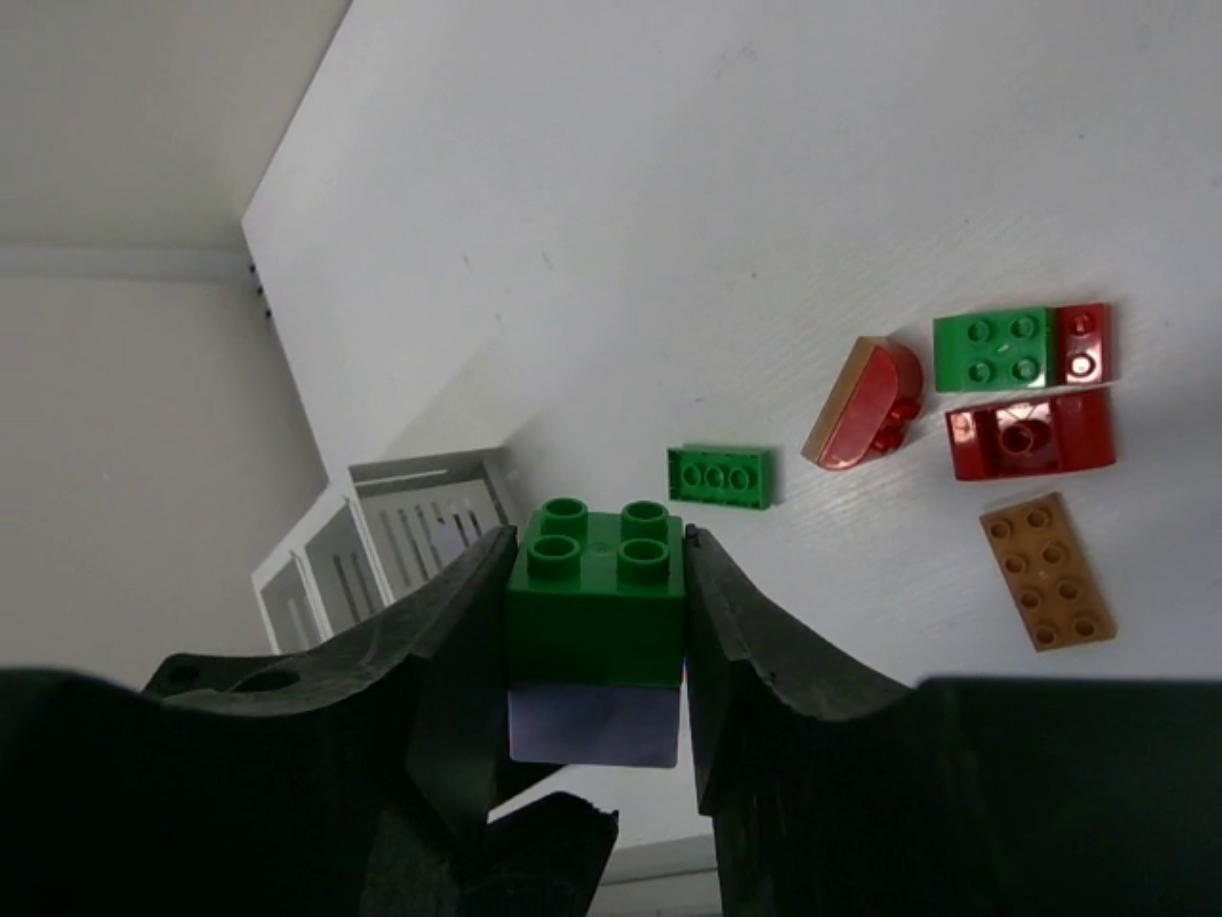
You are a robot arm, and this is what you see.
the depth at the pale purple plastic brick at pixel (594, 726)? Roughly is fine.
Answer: 14 cm.
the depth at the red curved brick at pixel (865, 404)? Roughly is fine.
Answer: 34 cm.
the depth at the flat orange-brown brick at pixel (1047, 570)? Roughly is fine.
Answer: 32 cm.
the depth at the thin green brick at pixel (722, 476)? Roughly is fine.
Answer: 42 cm.
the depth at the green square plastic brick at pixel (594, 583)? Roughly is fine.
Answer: 13 cm.
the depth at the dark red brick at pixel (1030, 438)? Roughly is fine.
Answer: 31 cm.
